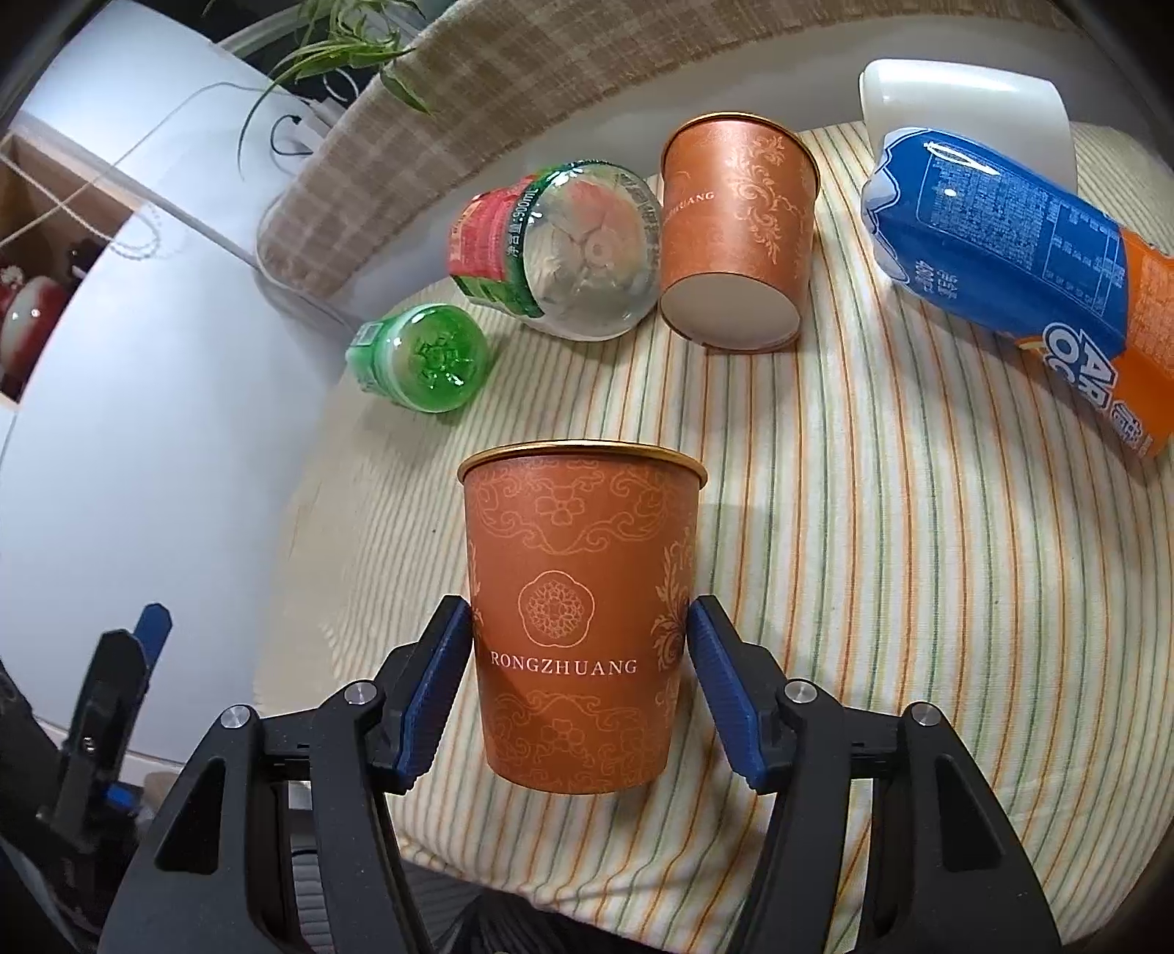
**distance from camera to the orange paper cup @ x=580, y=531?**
0.096 metres.

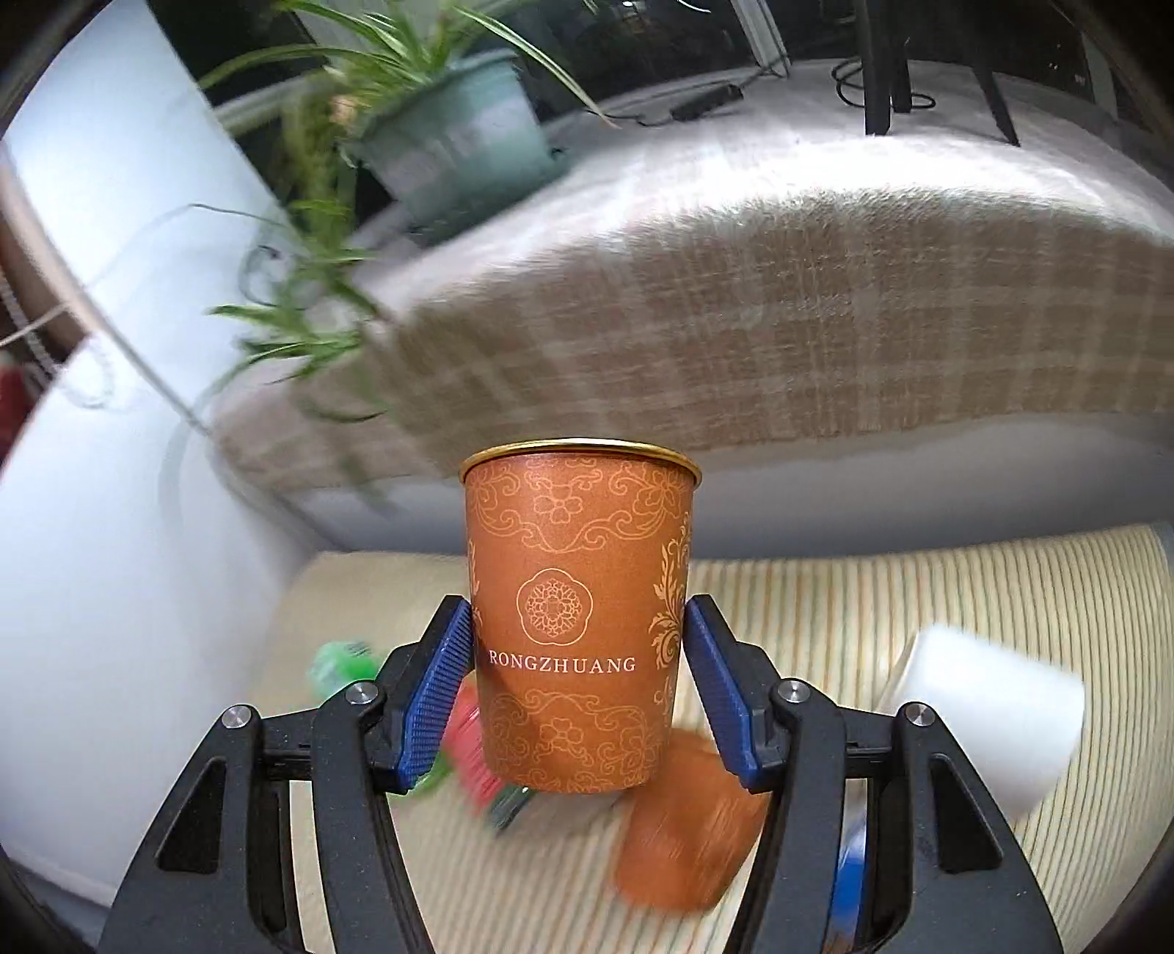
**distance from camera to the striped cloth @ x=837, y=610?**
0.215 metres.

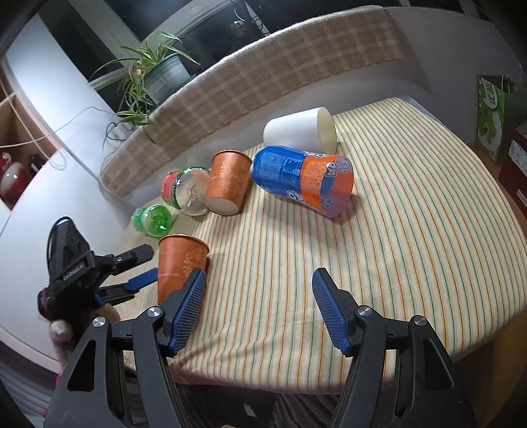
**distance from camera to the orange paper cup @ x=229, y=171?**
0.282 metres.

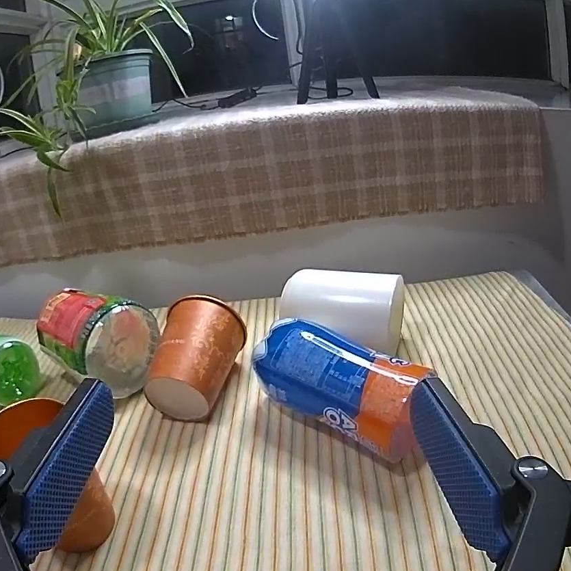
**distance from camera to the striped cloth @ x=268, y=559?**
0.193 metres.

